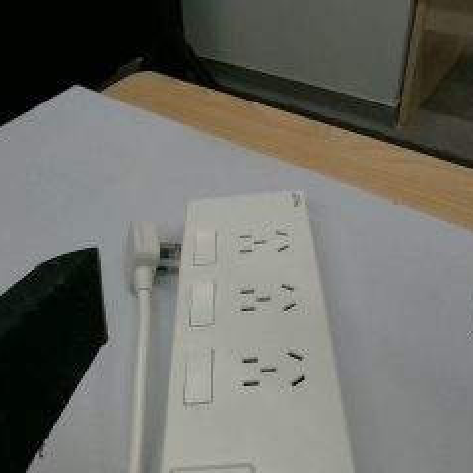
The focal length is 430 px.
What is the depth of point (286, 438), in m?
0.193
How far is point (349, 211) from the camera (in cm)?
32.5
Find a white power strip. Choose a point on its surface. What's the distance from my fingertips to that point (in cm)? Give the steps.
Where the fingertips would meet: pixel (287, 261), depth ≈ 11.2 cm
White power strip: pixel (255, 412), depth ≈ 20.2 cm
Ahead = object depth - fingertip depth = 20.2 - 11.2 = 9.0 cm
Right of the fingertips ≈ -0.8 cm
Down from the fingertips ≈ 7.7 cm
Distance = √(ahead² + right² + down²) = √(9.0² + (-0.8)² + 7.7²) = 11.9 cm
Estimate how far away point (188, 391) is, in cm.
21.2
